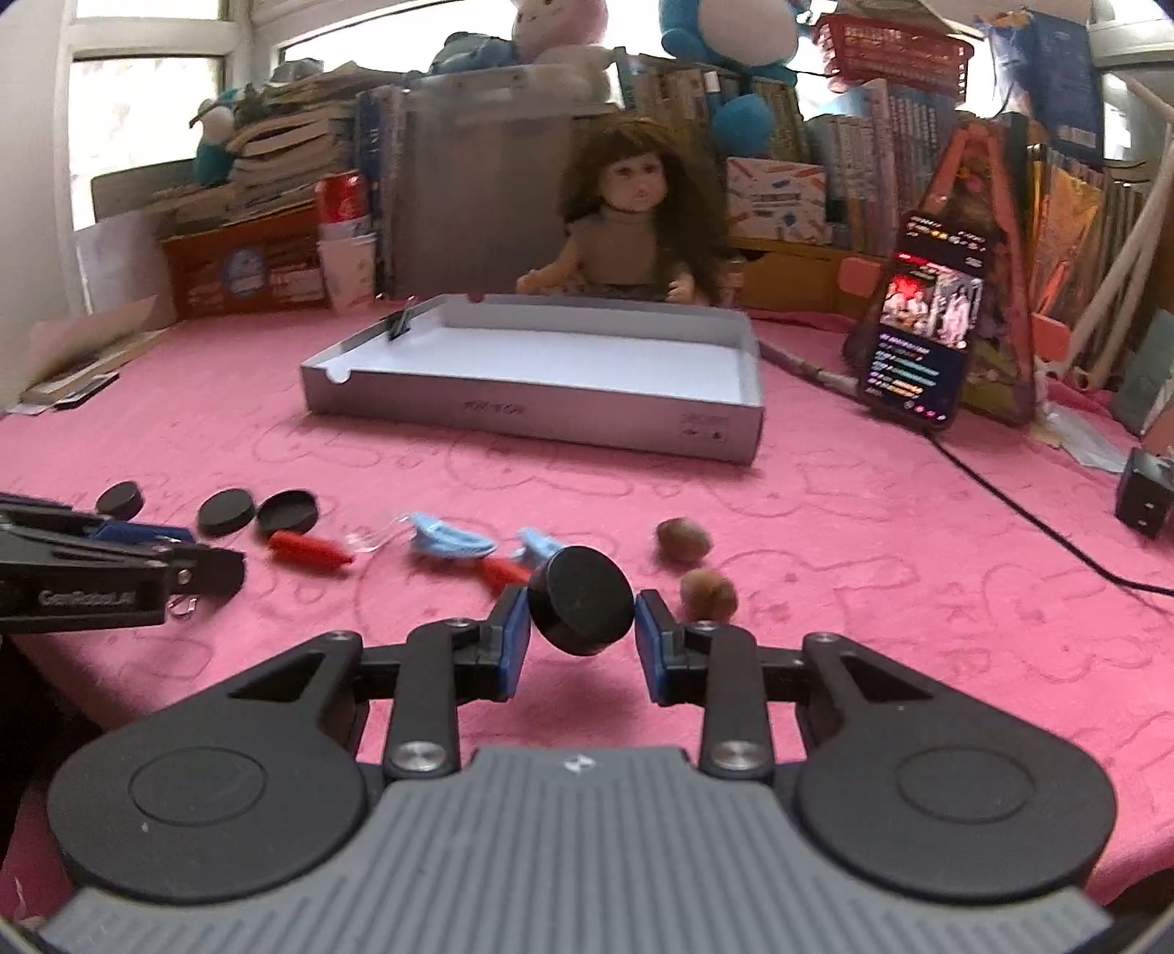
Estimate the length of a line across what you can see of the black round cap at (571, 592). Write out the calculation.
Physical size: about 2.6 cm
Edge pixels: (545, 566), (618, 639)
Size in pixels = sqrt((618 - 545)^2 + (639 - 566)^2) = 103 px
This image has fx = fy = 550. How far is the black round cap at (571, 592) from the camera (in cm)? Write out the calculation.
Distance = focal length * physical size / size in pixels = 550 * 2.6 / 103 = 13.9 cm
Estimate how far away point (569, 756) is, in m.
0.057
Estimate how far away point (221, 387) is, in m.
0.417
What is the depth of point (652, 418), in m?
0.298
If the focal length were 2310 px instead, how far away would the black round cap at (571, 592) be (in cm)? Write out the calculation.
Distance = focal length * physical size / size in pixels = 2310 * 2.6 / 103 = 58.3 cm
